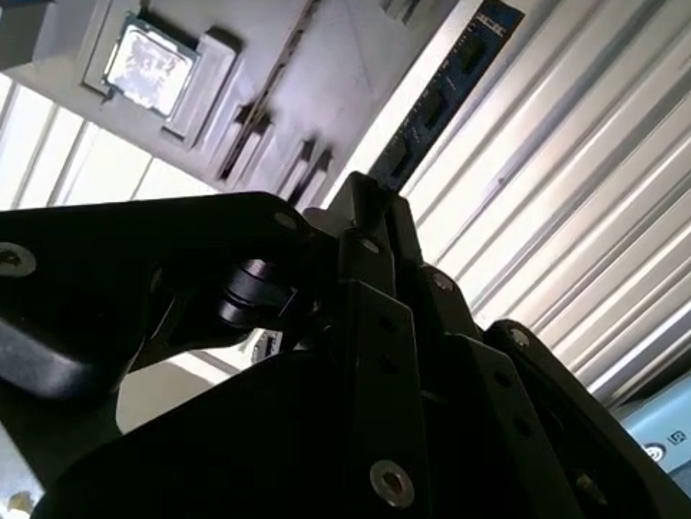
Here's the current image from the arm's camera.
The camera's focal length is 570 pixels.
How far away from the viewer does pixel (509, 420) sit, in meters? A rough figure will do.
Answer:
0.08 meters
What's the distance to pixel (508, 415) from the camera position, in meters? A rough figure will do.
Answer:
0.08 meters
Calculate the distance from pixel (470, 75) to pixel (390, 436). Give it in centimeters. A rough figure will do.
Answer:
10 centimeters
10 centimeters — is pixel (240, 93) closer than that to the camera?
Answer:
no
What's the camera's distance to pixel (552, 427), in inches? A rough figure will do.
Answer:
4 inches
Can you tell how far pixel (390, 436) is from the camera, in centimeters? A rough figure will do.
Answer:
7 centimeters
